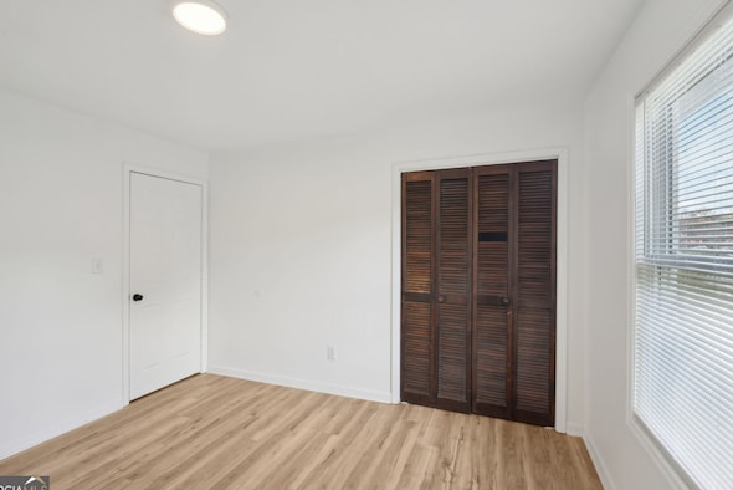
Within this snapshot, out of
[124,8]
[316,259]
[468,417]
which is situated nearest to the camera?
[124,8]

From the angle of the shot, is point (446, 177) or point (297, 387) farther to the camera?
point (297, 387)

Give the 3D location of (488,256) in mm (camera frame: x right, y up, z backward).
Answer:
(964, -89, -2632)

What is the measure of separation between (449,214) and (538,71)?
1.16 m

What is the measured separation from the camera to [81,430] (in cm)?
255

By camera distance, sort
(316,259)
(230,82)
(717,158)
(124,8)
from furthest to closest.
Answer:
1. (316,259)
2. (230,82)
3. (124,8)
4. (717,158)

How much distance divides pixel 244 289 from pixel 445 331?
212 cm

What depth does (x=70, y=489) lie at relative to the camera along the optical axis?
1937mm

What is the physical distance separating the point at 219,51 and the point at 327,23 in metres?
0.65

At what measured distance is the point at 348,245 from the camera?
3.10m

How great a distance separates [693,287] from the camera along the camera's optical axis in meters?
1.15

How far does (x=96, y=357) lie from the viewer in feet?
8.96

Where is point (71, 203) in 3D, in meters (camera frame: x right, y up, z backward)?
(-2.25, 0.32, -2.55)

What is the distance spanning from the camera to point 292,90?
2218 millimetres

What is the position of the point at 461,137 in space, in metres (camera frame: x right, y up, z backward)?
(0.78, 0.88, -2.71)

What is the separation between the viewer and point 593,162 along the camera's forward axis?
2190mm

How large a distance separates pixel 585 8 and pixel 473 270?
5.75 feet

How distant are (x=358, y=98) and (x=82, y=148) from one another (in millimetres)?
2209

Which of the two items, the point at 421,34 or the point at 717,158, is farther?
the point at 421,34

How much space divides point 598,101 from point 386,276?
6.40 feet

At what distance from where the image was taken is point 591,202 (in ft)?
7.32

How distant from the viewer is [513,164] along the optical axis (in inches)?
101
